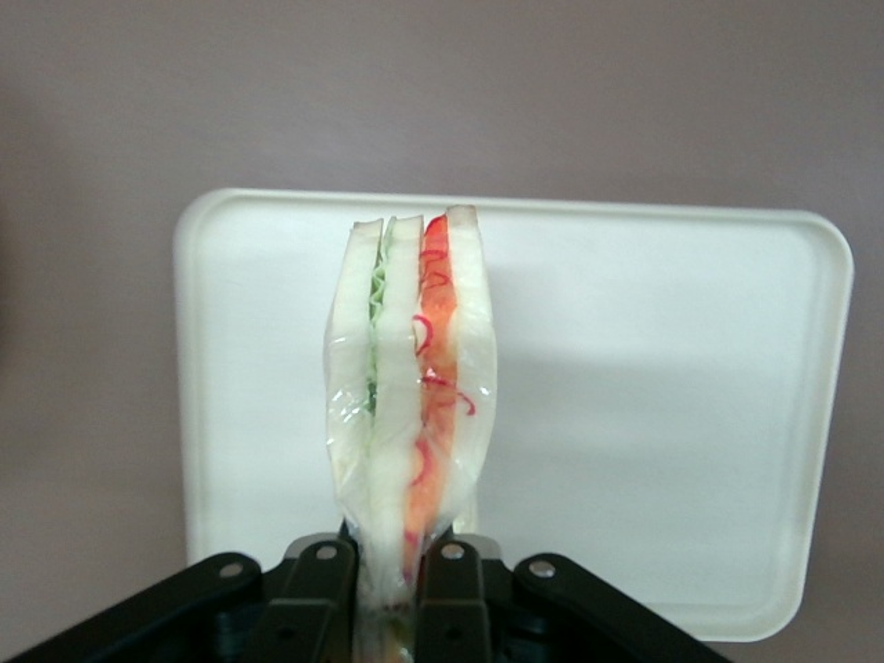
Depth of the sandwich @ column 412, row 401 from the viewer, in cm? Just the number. 14.6
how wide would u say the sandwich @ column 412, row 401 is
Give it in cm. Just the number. 4.7
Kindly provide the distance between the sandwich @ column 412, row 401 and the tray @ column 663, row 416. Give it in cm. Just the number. 22.5
